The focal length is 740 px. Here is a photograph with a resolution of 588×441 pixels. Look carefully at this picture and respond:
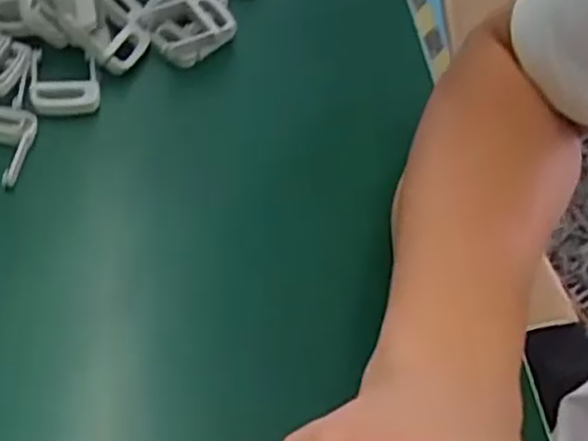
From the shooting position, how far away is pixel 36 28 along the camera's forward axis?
43.4 cm

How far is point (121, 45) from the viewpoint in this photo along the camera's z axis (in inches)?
17.14

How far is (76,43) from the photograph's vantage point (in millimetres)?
442

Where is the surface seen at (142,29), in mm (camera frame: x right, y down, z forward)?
(-94, -119, 457)

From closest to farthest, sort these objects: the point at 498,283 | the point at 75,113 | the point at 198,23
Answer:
the point at 498,283 < the point at 75,113 < the point at 198,23

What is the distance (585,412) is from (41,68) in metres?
0.373

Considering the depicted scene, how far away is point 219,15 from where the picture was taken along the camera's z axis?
0.483 meters

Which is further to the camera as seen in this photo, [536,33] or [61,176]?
[61,176]

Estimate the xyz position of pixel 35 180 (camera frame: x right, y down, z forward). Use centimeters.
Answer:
(-15.6, -2.5, 43.3)

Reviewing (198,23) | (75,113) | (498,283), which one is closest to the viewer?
(498,283)

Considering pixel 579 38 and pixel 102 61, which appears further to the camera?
pixel 102 61

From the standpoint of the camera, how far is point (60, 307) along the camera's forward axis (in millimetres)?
509

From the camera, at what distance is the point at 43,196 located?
1.452ft

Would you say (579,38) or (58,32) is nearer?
(579,38)

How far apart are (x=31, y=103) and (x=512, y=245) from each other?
0.265 m

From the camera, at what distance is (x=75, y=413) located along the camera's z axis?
553 mm

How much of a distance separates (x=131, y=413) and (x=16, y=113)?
275 millimetres

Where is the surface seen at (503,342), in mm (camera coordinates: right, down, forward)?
(85, 51, 325)

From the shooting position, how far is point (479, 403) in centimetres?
30.1

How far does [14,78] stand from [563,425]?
1.223ft

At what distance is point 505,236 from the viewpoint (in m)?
0.361

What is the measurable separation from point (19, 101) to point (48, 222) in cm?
8.6

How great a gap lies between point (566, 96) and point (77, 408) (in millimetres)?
398
